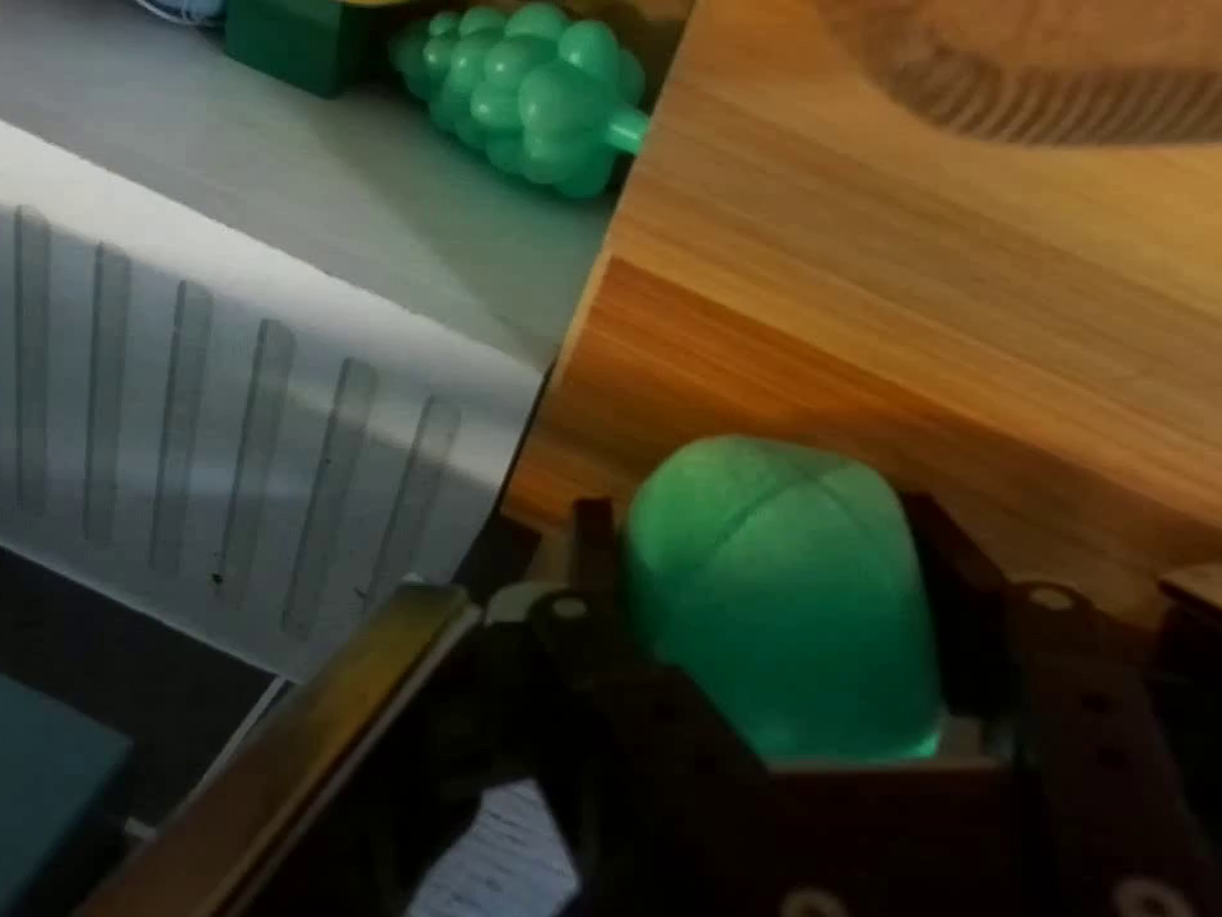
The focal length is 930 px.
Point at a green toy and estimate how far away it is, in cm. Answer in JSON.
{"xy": [526, 78], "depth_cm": 21.4}
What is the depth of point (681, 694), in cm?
9.7
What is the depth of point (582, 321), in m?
0.167
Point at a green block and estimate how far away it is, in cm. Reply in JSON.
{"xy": [299, 40], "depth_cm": 23.2}
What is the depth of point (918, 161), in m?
0.137
